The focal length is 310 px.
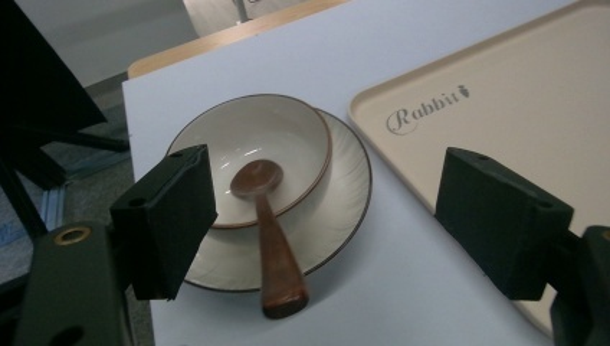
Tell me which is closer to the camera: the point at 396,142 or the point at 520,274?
the point at 520,274

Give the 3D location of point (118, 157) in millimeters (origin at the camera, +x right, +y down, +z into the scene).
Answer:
(-779, -61, 1304)

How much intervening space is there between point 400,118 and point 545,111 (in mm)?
131

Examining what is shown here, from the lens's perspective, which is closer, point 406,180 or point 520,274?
point 520,274

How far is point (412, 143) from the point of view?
0.928 feet

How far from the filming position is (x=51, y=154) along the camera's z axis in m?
1.343

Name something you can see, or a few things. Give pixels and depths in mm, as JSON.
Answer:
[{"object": "brown spoon", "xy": [269, 231], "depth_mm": 142}, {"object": "plate", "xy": [338, 216], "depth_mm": 237}, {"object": "bowl", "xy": [262, 154], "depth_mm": 253}]

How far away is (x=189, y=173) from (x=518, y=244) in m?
0.086

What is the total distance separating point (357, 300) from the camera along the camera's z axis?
8.11 inches

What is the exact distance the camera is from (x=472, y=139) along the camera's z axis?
0.908 feet

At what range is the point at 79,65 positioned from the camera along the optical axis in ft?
4.875

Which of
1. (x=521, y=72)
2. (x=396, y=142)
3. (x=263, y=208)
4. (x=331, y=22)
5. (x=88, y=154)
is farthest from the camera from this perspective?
(x=88, y=154)

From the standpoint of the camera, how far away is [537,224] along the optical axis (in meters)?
0.069

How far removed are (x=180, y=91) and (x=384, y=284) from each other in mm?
329

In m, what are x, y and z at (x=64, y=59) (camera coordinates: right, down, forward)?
(-1.113, -0.523, 1.435)

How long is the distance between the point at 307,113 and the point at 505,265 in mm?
170

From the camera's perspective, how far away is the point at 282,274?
0.108 meters

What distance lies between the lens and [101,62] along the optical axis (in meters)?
1.521
